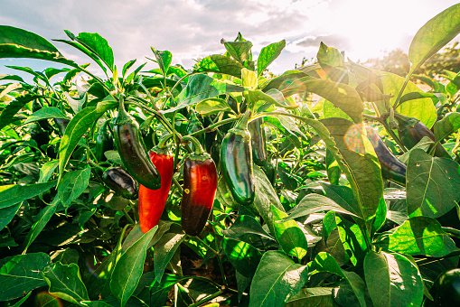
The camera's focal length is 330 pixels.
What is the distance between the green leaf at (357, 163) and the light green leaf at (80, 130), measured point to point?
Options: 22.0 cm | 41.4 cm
22.0 cm

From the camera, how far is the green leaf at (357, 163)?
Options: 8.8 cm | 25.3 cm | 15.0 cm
25.3 cm

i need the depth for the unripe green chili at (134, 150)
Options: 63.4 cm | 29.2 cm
29.2 cm

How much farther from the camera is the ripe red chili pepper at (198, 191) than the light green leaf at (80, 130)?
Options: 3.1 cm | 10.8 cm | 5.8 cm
5.8 cm

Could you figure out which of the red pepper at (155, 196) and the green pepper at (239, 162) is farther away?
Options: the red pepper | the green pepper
the red pepper

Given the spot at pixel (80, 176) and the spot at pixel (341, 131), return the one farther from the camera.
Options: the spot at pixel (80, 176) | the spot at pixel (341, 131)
the spot at pixel (80, 176)

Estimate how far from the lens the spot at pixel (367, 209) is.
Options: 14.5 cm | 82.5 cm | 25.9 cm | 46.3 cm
25.9 cm

